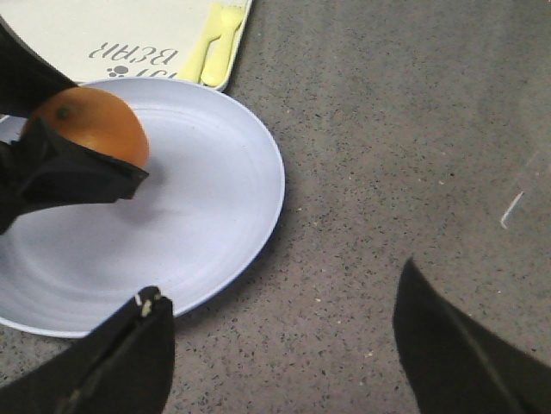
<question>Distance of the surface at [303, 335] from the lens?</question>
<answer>258 millimetres</answer>
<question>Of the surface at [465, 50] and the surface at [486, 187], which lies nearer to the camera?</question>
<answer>the surface at [486, 187]</answer>
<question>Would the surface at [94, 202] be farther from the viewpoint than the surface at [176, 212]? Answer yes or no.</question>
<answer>no</answer>
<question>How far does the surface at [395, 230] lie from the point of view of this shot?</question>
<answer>310 millimetres</answer>
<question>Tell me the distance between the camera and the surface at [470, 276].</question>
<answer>289 millimetres</answer>
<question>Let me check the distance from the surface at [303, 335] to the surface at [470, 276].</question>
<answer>123 millimetres</answer>
